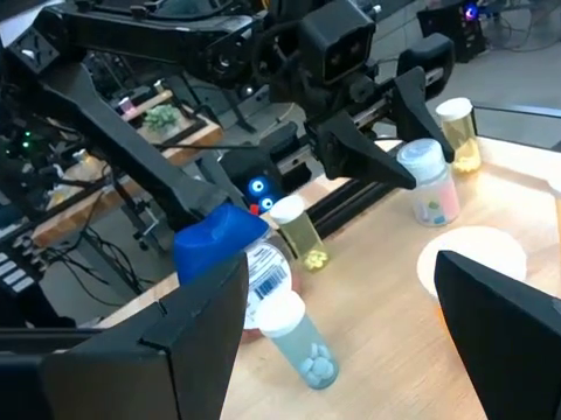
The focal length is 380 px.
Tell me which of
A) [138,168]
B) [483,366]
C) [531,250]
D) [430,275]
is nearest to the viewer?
[483,366]

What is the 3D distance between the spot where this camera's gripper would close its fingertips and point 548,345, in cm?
5.4

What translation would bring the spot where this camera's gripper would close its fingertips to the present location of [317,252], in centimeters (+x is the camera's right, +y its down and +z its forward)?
(1.1, 1.7, 20.4)

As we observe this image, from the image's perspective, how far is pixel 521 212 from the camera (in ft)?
0.823

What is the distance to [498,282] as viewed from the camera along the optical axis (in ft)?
0.262

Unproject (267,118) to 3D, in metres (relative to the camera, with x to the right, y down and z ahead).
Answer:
(-0.131, -0.973, 4.041)

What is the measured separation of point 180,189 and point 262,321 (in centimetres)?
34.4

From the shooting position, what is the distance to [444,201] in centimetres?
27.2

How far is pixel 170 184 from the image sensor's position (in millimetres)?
504

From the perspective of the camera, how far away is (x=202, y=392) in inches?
2.92

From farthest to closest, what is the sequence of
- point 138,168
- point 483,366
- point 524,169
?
point 138,168 > point 524,169 > point 483,366

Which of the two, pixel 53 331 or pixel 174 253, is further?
pixel 53 331

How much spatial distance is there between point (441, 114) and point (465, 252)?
16.6 cm

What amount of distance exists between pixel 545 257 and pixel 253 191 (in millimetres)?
1832

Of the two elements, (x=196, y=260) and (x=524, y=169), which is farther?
(x=524, y=169)

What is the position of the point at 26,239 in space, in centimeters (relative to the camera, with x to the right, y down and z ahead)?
(-95.1, 11.2, 150.5)

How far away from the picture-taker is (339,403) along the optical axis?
20.8 centimetres

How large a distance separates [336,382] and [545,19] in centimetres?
372.3

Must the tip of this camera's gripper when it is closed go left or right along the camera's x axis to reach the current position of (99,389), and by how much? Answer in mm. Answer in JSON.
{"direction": "left", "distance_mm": 40}

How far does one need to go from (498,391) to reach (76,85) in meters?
0.518

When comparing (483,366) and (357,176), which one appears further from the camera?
(357,176)

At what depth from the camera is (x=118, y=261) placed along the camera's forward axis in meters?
1.573

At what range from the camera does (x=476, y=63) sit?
2.964 meters

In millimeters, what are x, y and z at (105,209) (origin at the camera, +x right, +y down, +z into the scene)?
(-643, -3, 1464)

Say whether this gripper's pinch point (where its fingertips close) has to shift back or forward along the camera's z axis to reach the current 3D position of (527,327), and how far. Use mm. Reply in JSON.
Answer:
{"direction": "back", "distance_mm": 42}

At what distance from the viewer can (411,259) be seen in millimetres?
266

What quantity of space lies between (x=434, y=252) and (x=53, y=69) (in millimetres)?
464
